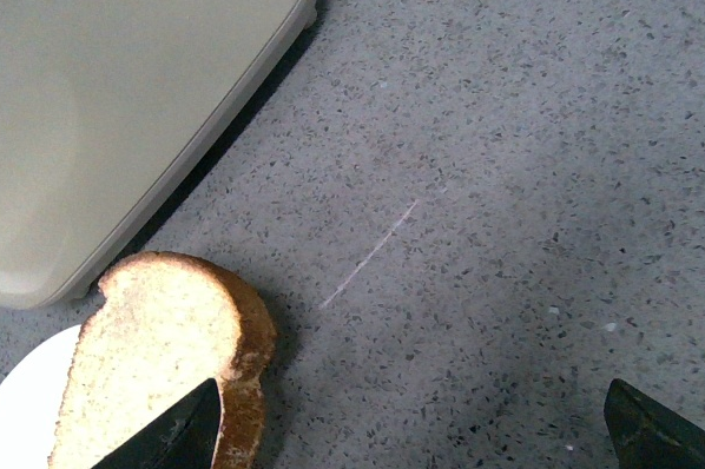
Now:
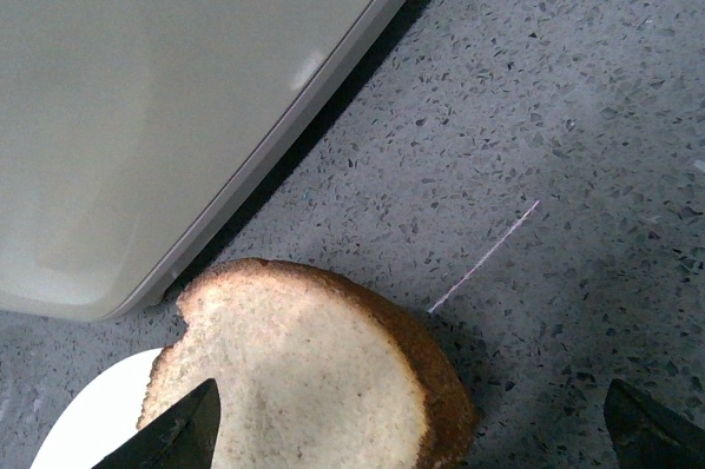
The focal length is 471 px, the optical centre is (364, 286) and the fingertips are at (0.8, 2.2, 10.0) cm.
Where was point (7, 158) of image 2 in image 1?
out of view
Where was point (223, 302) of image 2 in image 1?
[131, 281]
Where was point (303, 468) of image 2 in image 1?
[179, 375]
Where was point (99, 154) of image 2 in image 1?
[39, 185]
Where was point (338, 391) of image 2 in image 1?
[199, 325]
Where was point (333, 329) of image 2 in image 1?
[196, 289]
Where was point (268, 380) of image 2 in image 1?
[159, 326]
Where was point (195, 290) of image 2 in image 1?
[111, 274]
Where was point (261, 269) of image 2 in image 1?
[155, 257]
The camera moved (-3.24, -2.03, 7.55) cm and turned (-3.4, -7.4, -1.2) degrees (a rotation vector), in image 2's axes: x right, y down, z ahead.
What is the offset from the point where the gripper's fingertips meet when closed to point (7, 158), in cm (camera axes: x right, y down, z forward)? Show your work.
Match in image 1: out of view, so can't triangulate
Depth ≈ 11.9 cm
Right of the camera = (x - centre x) * depth / focal length = (7 - 364) * 11.9 / 471 = -9.0 cm
Down from the camera = (y - centre y) * depth / focal length = (158 - 286) * 11.9 / 471 = -3.2 cm
Offset = (right, down, depth) - fingertips = (-9.0, -3.2, 11.9) - (0.8, 2.2, 10.0) = (-9.8, -5.4, 1.9) cm
Would closing now pinch that exact spot? no
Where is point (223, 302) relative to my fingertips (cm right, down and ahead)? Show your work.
Match in image 1: (131, 281)
Lens distortion: small
Corrected for the turn = (131, 281) rotated by (3.4, 7.4, 1.2) degrees = (202, 250)
Disparity in y = 250 - 302 = -52 px
Pixels from centre = 250 - 286 = -36 px
Depth = (focal length * move down - pixels from centre * move ahead) / disparity = (471 * (-2.03) - (-36) * 7.55) / (-52) = (-956.13 - (-271.8)) / (-52) = -684.33 / (-52) = 13.2 cm
Right of the camera = (x - centre x) * depth / focal length = (223 - 364) * 13.2 / 471 = -4.0 cm
Down from the camera = (y - centre y) * depth / focal length = (302 - 286) * 13.2 / 471 = 0.4 cm
Offset = (right, down, depth) - fingertips = (-4.0, 0.4, 13.2) - (0.8, 2.2, 10.0) = (-4.8, -1.8, 3.2) cm
Would closing now pinch that exact spot? no
